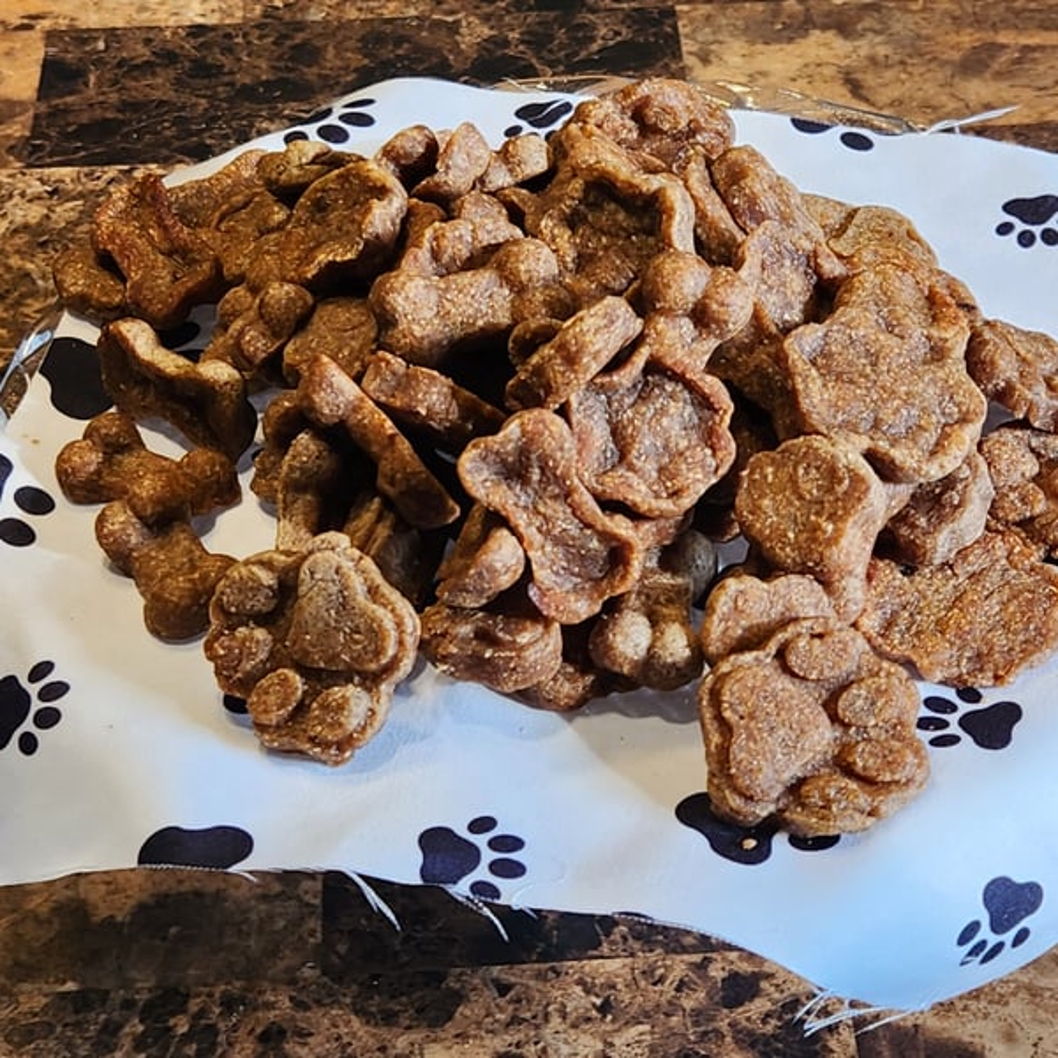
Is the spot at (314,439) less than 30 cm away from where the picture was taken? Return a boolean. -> False
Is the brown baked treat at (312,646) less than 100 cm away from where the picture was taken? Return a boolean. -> True
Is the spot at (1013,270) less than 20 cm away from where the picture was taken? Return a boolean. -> False
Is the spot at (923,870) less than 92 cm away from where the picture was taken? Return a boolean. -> True
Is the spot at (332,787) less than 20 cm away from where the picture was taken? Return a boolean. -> False
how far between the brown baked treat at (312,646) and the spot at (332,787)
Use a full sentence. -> The real-world distance between the brown baked treat at (312,646) and the spot at (332,787) is approximately 2.7 cm.
